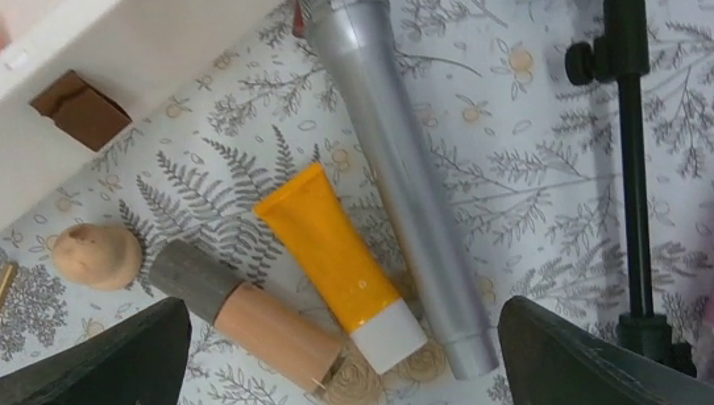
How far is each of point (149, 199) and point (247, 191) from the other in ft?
0.20

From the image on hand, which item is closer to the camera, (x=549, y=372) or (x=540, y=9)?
(x=549, y=372)

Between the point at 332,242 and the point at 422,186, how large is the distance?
0.06 metres

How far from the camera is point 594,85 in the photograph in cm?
32.8

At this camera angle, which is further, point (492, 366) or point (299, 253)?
point (299, 253)

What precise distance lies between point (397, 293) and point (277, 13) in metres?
0.18

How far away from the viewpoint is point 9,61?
197mm

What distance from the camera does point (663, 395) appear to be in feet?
0.27

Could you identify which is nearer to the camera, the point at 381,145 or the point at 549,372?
the point at 549,372

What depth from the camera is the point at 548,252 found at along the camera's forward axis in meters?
0.32

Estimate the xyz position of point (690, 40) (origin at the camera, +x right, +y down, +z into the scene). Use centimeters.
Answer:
(18.7, -9.1, 32.7)

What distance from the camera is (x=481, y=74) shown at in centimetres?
33.4

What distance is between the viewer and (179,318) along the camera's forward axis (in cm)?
13.9

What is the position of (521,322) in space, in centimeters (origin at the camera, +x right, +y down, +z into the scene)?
(3.8, 2.8, 13.2)

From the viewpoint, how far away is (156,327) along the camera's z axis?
0.12m

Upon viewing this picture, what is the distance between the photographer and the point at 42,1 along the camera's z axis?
268 mm

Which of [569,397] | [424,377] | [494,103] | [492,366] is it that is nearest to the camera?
[569,397]

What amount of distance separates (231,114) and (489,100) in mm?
151

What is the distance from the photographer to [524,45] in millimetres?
335

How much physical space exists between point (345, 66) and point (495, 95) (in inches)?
3.54

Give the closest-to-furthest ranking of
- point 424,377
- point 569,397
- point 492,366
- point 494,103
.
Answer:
point 569,397 → point 492,366 → point 424,377 → point 494,103

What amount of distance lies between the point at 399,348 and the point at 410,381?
0.03 meters

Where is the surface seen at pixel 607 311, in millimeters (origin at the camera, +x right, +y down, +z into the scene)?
(137, 60, 308)
